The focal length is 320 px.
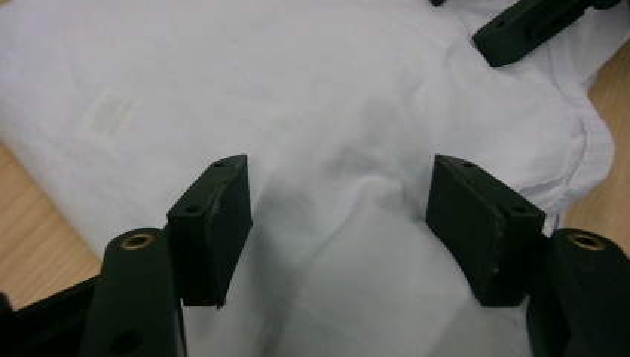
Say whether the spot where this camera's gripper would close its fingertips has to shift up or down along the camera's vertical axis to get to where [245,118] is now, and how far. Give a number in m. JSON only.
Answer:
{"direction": "up", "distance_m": 0.032}

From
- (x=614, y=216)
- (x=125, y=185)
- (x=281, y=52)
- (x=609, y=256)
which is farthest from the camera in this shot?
(x=281, y=52)

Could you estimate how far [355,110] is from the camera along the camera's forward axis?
0.504 feet

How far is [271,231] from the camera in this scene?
12.7 cm

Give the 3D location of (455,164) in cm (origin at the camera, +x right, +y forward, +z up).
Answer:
(4.2, 9.6, 0.4)

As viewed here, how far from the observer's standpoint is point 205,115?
0.532 feet

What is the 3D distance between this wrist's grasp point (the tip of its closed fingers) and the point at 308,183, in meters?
0.032

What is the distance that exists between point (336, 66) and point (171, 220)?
12.4 centimetres

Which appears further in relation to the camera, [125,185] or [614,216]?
[125,185]

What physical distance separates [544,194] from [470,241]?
4.9 cm

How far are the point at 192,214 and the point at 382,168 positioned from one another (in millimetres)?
86

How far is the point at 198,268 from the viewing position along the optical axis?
75 millimetres

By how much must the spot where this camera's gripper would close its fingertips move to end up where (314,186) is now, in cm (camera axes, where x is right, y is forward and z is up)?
(-1.0, 2.9, -0.1)

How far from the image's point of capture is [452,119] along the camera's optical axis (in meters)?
0.141

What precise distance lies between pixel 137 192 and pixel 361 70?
0.400 feet

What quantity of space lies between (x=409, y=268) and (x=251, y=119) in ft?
0.328

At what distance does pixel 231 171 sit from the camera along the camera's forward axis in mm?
94

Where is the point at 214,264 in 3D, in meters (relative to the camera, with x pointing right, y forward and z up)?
(-0.024, 0.076, -0.020)

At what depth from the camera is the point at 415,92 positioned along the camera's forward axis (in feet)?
0.512

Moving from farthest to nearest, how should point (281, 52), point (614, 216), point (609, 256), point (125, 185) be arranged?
point (281, 52) → point (125, 185) → point (614, 216) → point (609, 256)

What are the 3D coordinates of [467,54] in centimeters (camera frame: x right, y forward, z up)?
(7.8, 16.5, 6.4)

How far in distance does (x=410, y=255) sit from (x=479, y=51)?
11.3cm

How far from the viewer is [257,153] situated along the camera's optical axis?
14.6 centimetres

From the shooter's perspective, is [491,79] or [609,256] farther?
[491,79]

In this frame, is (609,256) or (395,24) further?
(395,24)

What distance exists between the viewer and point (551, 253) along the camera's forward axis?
2.62 inches

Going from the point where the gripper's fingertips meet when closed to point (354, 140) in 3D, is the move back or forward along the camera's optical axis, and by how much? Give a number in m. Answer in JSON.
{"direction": "forward", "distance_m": 0.034}
